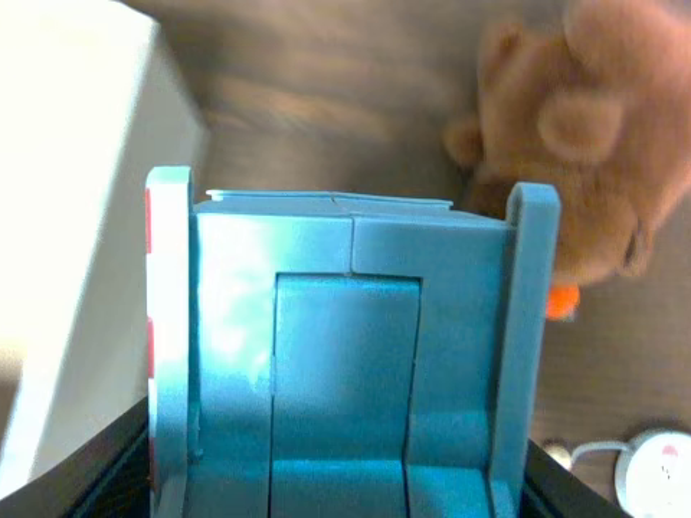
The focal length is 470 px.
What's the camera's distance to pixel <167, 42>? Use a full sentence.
In camera coordinates, pixel <167, 42> has a depth of 230 millimeters.
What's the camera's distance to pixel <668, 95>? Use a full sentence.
In camera coordinates, pixel <668, 95> has a depth of 169 millimeters.
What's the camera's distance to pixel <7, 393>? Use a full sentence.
In camera coordinates, pixel <7, 393> has a depth of 205 millimeters.
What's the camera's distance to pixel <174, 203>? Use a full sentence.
In camera coordinates, pixel <174, 203> has a depth of 61 millimeters.
